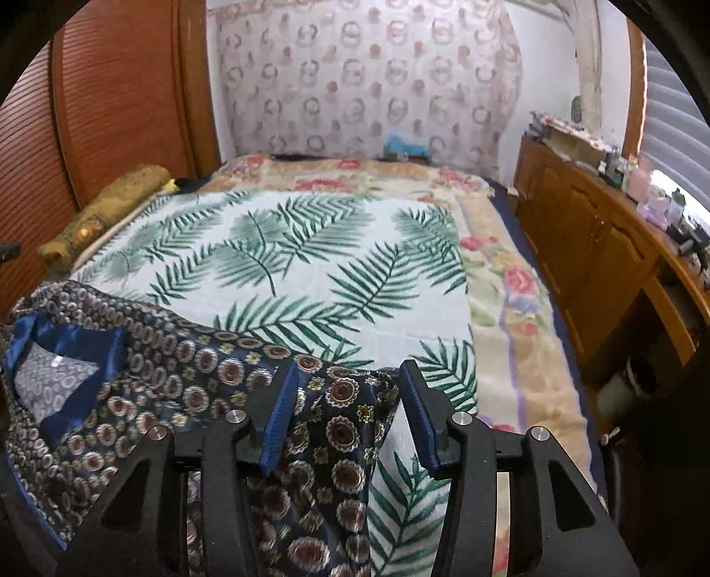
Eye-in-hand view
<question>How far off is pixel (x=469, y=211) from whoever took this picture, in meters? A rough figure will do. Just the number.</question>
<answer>0.95</answer>
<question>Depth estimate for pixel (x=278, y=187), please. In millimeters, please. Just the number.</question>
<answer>1140</answer>
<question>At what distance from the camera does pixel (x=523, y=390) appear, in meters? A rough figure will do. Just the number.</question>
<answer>0.41</answer>
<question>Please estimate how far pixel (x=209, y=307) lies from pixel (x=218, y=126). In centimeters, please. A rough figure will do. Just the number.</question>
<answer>243</answer>
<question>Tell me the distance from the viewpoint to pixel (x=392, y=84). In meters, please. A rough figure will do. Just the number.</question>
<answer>1.51</answer>
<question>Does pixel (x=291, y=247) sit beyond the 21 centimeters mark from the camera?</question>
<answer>yep</answer>
